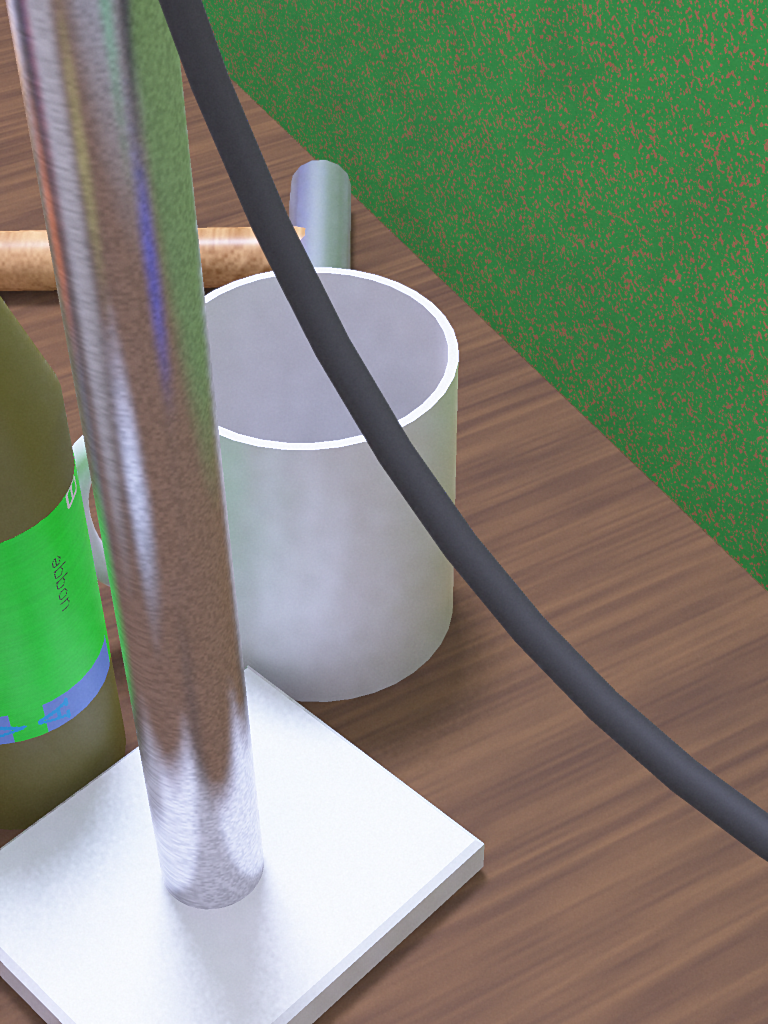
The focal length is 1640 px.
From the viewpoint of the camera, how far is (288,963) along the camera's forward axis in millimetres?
441

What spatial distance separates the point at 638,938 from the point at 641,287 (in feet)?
0.952

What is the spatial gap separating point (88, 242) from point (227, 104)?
4.7 centimetres

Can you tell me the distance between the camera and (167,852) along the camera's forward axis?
44.2cm

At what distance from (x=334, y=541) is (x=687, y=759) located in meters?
0.215

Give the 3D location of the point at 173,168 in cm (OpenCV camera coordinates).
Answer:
(-3.9, -6.3, 30.3)

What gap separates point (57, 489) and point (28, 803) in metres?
0.111

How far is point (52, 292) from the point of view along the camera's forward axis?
697mm

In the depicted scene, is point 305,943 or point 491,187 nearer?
point 305,943

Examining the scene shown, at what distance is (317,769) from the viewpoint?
489 mm

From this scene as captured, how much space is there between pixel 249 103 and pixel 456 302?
0.196m

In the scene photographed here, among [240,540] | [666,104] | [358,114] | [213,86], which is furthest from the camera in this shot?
[358,114]

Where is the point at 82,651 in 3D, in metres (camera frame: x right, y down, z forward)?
(-0.085, 0.039, 0.463)

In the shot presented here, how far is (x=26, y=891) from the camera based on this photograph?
459 mm

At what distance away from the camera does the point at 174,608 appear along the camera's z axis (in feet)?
1.223

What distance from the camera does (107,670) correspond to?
484 mm

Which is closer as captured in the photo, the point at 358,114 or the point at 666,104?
the point at 666,104

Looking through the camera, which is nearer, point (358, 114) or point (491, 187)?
point (491, 187)

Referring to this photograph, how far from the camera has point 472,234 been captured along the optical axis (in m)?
0.772

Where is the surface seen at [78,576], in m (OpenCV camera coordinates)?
(-0.083, 0.018, 0.449)

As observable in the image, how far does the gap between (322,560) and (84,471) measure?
77 mm

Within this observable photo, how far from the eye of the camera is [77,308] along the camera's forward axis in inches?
12.59

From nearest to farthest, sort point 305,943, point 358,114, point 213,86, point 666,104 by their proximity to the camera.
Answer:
point 213,86 < point 305,943 < point 666,104 < point 358,114
